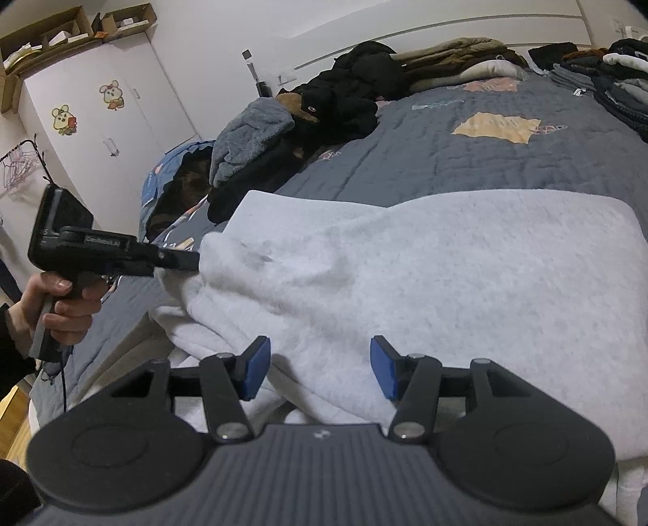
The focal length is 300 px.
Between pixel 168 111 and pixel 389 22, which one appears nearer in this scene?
pixel 389 22

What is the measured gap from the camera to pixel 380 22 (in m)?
1.154

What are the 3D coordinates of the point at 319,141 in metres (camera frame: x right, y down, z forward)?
(-0.004, -0.347, 0.753)

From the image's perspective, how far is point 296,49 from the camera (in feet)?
4.771

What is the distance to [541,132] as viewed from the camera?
0.437 metres

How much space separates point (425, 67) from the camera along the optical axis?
39.53 inches

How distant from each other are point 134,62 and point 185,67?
46.2 centimetres

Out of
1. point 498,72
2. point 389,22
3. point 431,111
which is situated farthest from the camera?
point 389,22

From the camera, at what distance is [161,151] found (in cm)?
199.0

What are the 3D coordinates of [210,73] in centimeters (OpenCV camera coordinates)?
(-84.2, -150.4, 181.3)

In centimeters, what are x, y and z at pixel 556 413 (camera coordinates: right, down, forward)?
(5.7, 3.5, 5.0)

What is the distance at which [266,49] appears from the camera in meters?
1.546

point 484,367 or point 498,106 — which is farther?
point 498,106

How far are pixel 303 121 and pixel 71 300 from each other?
65.6cm

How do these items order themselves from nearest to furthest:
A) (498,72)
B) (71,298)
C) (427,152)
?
1. (71,298)
2. (427,152)
3. (498,72)

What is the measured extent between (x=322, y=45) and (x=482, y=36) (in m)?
0.890

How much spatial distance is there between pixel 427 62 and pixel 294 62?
91.0 centimetres

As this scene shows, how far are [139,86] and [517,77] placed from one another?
8.166ft

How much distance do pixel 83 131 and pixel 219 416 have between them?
2.304 m

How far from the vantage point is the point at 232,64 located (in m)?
1.712

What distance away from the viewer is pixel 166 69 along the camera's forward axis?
186.4 cm

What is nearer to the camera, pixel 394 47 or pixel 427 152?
pixel 427 152

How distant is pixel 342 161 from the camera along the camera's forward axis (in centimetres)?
65.1
